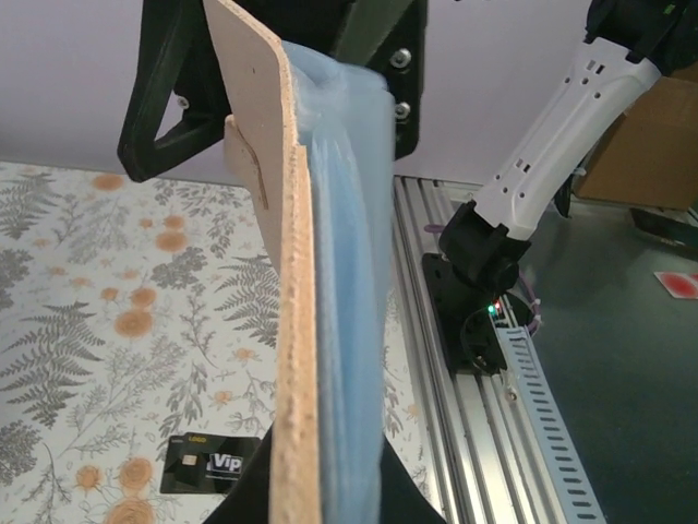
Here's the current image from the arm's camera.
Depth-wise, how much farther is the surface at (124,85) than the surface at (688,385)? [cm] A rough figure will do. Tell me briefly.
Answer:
By about 10 cm.
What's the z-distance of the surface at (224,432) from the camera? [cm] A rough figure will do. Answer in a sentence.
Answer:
I'd say 45 cm.
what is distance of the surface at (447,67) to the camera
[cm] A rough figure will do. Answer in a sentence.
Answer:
It's about 73 cm away.
